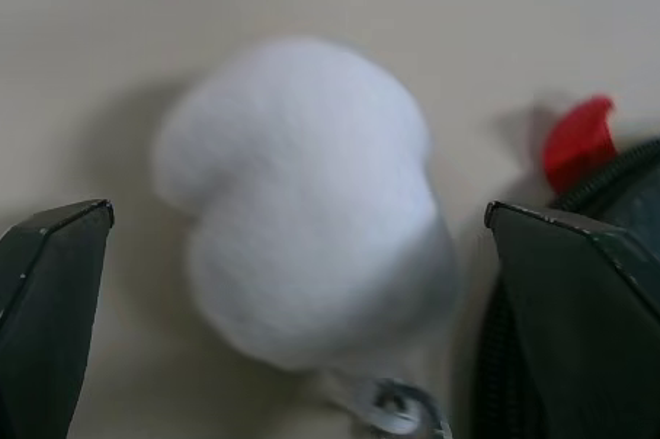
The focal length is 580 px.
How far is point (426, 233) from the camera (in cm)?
9.6
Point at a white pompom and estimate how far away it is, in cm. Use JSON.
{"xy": [298, 198], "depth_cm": 9.1}
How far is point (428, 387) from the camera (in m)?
0.115
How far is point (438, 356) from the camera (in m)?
0.118
